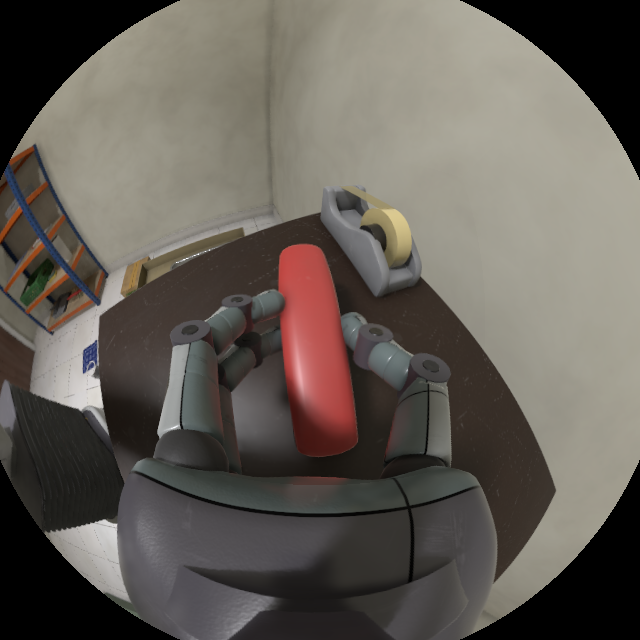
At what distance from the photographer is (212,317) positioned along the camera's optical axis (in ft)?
0.269

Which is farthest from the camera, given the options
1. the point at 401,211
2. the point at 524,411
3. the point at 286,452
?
the point at 401,211

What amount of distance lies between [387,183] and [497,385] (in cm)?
43.1

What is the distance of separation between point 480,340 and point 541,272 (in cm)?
16.7

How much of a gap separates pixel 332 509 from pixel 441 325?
0.223 m

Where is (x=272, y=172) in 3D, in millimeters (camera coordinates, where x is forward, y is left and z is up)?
(1243, 345, 1072)

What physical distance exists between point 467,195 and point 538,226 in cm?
12.3

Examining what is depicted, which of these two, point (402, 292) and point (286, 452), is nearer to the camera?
point (286, 452)

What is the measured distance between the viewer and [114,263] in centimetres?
113.7

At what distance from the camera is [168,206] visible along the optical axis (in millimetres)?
1095

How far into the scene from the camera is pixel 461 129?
16.8 centimetres

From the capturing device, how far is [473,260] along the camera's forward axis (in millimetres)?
266

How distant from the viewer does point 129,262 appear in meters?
1.230

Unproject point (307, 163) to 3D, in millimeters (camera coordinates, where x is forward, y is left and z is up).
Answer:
(695, 51, 640)

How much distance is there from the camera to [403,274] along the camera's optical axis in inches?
8.03

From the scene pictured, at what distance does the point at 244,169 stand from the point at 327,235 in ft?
4.656

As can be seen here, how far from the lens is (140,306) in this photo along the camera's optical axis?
0.607 ft

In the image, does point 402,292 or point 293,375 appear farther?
point 402,292

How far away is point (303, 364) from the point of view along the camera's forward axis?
10.6 cm

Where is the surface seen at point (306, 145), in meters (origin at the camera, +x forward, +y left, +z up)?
(0.637, 0.054, 0.697)

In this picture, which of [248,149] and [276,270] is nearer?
[276,270]

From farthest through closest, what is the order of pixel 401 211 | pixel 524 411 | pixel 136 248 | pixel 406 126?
pixel 136 248, pixel 401 211, pixel 406 126, pixel 524 411

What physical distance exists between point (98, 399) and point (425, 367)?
1.598m
